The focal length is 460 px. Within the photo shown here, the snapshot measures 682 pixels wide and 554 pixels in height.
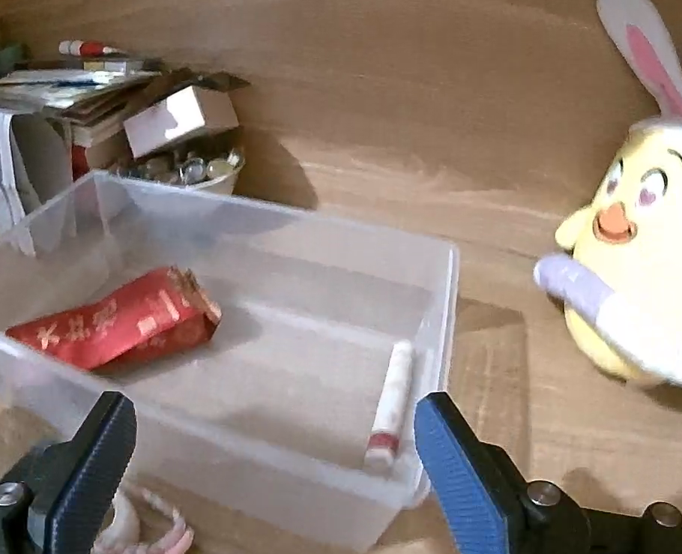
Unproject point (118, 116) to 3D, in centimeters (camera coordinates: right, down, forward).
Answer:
(-18.0, -13.5, 33.5)

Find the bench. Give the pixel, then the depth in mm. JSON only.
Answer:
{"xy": [486, 510], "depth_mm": 72}

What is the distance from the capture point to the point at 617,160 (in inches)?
10.86

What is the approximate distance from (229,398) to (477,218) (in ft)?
0.86

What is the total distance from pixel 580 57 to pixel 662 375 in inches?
9.23

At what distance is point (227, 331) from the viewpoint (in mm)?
293

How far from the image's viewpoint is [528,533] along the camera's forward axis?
0.07m

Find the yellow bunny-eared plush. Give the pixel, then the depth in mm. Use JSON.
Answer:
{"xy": [663, 266], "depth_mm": 222}

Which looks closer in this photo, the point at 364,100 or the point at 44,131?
the point at 44,131

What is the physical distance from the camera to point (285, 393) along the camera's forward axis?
258 millimetres

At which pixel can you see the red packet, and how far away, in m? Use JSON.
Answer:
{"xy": [116, 326], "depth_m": 0.252}

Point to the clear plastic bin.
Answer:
(206, 431)

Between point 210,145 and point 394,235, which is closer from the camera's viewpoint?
point 394,235

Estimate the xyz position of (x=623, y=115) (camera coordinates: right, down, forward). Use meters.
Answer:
(0.233, -0.127, 0.308)

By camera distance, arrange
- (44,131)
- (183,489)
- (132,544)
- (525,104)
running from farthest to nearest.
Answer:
(525,104) > (44,131) > (183,489) > (132,544)

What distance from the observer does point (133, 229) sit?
0.32 m

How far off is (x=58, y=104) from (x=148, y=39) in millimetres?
139

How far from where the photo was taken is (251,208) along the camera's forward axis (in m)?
0.28

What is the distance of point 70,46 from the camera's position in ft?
1.20

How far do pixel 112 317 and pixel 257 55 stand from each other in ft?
0.81

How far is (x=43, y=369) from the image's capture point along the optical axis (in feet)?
0.54
